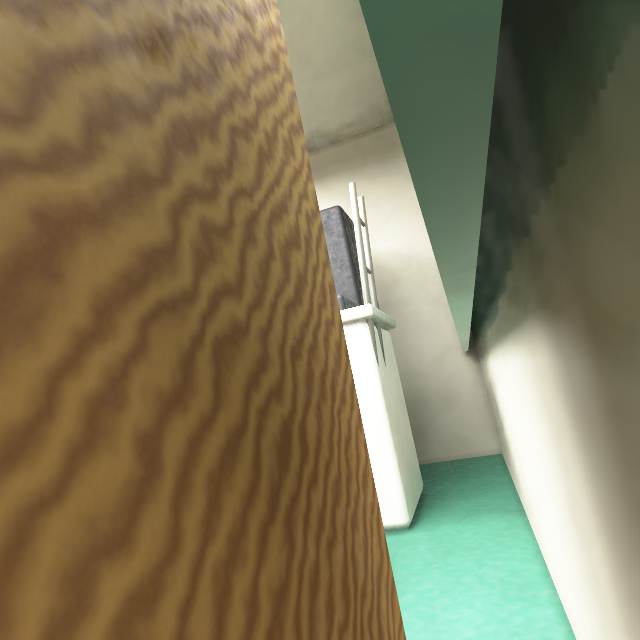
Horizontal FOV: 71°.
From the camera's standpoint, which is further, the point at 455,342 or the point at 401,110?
the point at 455,342

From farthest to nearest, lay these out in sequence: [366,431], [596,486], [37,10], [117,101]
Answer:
1. [366,431]
2. [596,486]
3. [117,101]
4. [37,10]

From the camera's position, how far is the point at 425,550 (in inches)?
83.42

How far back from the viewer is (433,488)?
126.65 inches

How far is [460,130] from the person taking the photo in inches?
9.97

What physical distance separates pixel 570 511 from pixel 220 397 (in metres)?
0.723

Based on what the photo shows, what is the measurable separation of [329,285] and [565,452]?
49.3 cm

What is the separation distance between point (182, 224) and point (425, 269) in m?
4.098

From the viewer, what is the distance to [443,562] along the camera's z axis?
6.392 feet

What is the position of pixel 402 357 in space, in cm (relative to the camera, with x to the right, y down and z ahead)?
(80.2, 36.4, 431.0)

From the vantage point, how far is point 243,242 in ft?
1.748

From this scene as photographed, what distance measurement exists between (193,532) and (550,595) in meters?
1.684

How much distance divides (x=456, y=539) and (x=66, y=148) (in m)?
2.383

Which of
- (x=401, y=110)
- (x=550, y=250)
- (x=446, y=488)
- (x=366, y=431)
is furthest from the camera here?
(x=446, y=488)

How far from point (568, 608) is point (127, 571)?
4.872 ft

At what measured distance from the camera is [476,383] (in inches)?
160.52

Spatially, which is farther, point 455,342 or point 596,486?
point 455,342

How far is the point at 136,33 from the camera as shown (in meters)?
0.413

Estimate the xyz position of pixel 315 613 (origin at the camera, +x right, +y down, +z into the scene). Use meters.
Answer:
(-0.005, 0.321, 0.486)

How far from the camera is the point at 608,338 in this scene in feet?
1.201

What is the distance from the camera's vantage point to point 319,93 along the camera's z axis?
393.2 centimetres

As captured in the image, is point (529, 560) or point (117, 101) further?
point (529, 560)

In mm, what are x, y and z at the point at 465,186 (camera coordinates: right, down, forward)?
(109, -100, 334)
